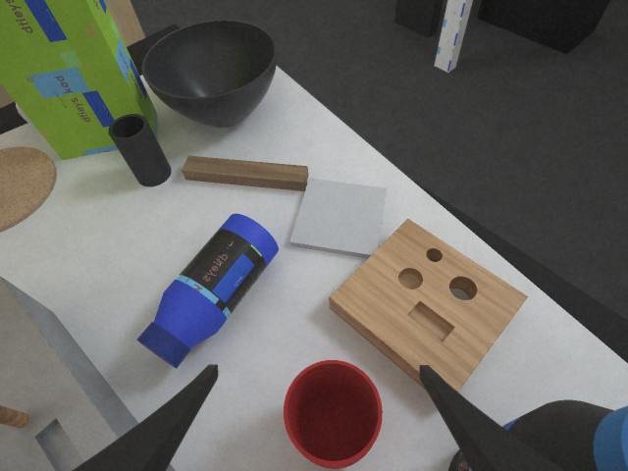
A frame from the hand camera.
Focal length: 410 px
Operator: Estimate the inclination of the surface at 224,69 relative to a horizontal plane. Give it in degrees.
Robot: 53
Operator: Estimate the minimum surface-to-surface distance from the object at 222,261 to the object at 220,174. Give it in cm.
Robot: 5.5
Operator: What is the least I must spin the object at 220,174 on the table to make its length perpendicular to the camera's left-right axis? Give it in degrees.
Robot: 75
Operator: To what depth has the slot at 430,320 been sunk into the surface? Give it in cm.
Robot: 0.6
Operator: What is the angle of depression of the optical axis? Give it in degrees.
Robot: 56
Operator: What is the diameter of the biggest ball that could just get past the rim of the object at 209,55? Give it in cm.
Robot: 11.5
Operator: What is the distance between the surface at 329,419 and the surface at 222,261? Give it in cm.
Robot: 11.5
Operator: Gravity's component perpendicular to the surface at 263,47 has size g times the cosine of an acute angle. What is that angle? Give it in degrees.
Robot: 71
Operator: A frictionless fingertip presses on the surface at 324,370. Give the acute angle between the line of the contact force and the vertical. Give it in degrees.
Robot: 89
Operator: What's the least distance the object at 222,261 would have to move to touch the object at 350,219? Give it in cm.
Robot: 1.6
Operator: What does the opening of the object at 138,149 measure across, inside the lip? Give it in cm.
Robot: 2.5
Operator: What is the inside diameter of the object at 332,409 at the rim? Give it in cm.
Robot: 4.4
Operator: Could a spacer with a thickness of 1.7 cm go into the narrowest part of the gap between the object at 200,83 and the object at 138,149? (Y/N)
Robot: Y.
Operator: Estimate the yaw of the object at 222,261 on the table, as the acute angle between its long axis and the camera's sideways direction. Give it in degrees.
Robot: 59
